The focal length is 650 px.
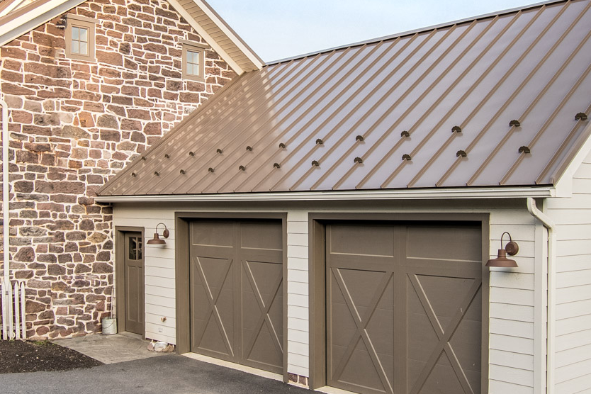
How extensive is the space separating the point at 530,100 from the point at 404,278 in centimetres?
274

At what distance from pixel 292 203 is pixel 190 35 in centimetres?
698

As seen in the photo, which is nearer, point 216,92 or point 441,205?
point 441,205

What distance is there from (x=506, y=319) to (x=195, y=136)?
26.0 feet

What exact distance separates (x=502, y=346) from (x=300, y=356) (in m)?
3.22

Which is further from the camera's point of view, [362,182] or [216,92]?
[216,92]

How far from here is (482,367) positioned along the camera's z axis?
295 inches

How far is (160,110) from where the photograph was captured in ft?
46.8

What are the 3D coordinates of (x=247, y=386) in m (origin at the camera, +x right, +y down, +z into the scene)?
(-0.70, 2.73, 9.63)

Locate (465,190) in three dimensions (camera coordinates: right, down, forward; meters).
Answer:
(1.87, -0.08, 7.19)

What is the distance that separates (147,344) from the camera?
484 inches

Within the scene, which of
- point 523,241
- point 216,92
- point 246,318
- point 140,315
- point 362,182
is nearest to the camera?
point 523,241

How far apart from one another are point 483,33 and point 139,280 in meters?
7.90

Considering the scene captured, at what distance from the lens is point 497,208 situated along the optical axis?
289 inches

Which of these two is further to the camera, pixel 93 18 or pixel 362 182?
pixel 93 18

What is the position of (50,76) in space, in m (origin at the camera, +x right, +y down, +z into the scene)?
(-4.82, -2.36, 12.52)

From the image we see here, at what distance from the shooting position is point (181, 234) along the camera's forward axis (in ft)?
37.9

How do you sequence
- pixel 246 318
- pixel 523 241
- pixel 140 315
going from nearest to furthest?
1. pixel 523 241
2. pixel 246 318
3. pixel 140 315

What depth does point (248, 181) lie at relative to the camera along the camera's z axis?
10.0 m

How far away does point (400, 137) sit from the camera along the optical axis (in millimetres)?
9034

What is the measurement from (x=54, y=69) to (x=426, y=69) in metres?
7.21

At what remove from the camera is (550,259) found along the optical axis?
22.7ft

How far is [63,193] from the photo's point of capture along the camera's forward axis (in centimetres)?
1272
